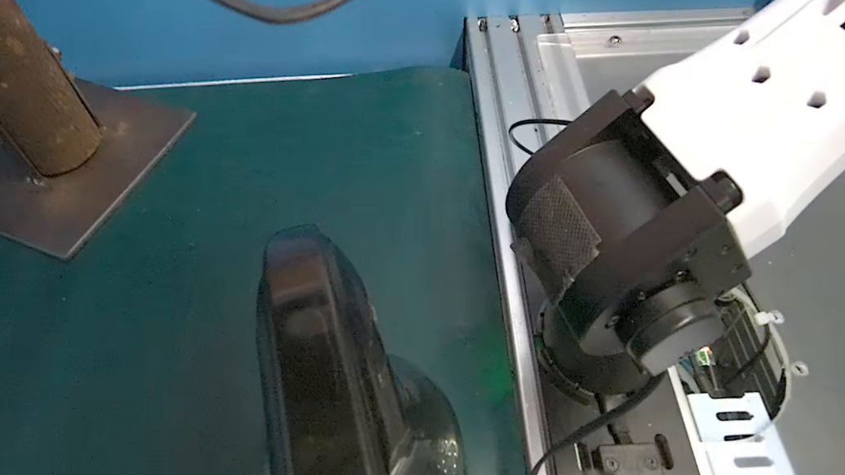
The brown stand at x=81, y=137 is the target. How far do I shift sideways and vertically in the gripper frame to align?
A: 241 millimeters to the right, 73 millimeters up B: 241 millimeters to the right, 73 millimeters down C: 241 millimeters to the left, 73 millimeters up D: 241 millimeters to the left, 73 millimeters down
D: 241 millimeters to the left, 73 millimeters down
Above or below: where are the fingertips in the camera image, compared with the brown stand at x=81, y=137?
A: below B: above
A: below
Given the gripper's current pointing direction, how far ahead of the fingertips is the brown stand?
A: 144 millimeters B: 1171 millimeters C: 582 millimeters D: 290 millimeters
D: 290 millimeters
